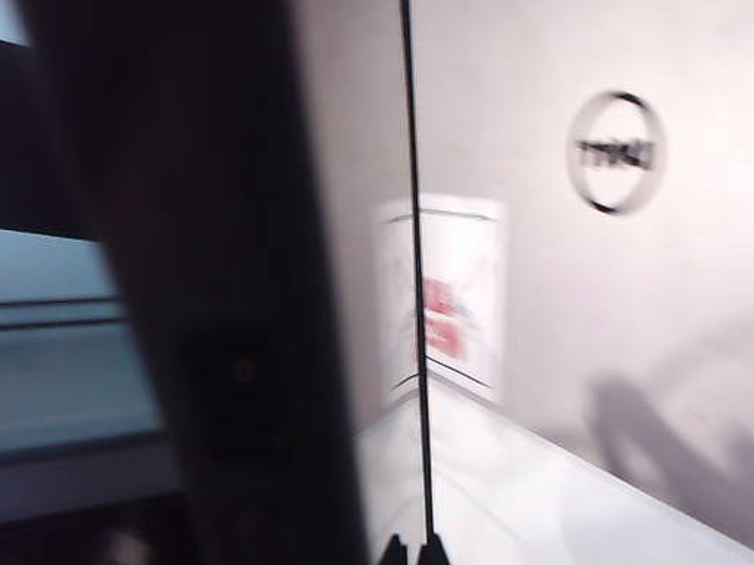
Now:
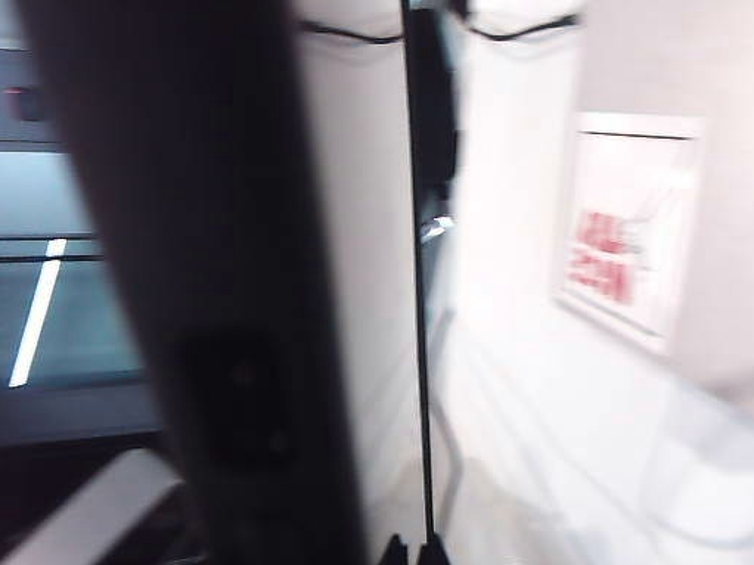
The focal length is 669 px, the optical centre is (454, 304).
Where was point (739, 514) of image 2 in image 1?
[568, 531]
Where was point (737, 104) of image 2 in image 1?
[522, 192]
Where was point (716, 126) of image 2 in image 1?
[510, 209]
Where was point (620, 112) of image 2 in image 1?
[439, 195]
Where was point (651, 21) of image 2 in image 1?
[454, 121]
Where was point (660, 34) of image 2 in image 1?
[462, 132]
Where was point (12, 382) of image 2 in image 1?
out of view
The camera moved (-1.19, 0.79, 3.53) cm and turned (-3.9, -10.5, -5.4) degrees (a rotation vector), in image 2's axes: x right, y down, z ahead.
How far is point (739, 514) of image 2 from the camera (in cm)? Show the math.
Same point in image 1: (568, 531)
Lens distortion: small
With the camera's turn undone = (568, 531) rotated by (3.9, 10.5, 5.4) degrees = (675, 506)
Disparity in x = 675 - 739 = -64 px
Pixels from centre = 675 - 454 = 221 px
Depth = (focal length * move right - pixels from centre * move ahead) / disparity = (669 * (-1.19) - 221 * 3.53) / (-64) = (-796.11 - 780.13) / (-64) = -1576.24 / (-64) = 24.6 cm
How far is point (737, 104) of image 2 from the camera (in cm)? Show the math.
Same point in image 1: (522, 192)
Lens distortion: small
With the camera's turn undone = (522, 192) rotated by (3.9, 10.5, 5.4) degrees = (665, 153)
Disparity in x = 665 - 737 = -72 px
Pixels from centre = 665 - 454 = 211 px
Depth = (focal length * move right - pixels from centre * move ahead) / disparity = (669 * (-1.19) - 211 * 3.53) / (-72) = (-796.11 - 744.83) / (-72) = -1540.94 / (-72) = 21.4 cm
